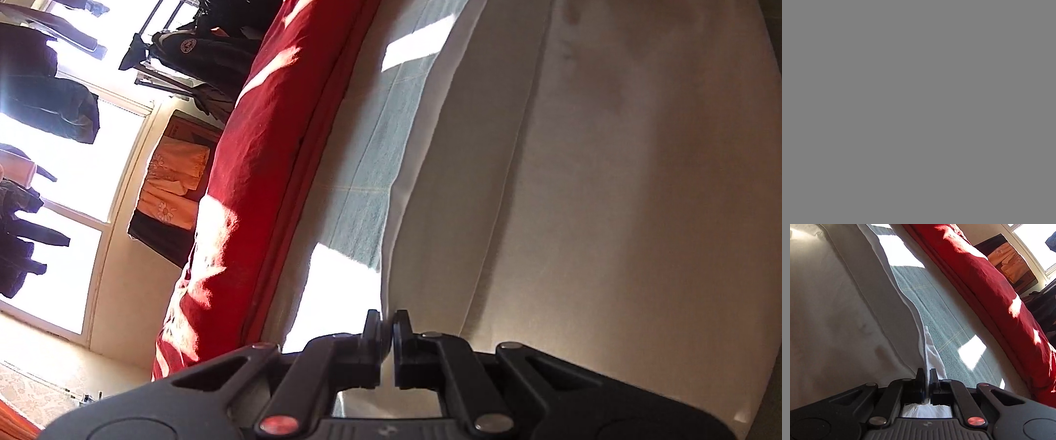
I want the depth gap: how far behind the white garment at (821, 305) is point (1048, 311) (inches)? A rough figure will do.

34

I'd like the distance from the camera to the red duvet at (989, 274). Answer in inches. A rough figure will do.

26

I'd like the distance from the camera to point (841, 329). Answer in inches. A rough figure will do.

7

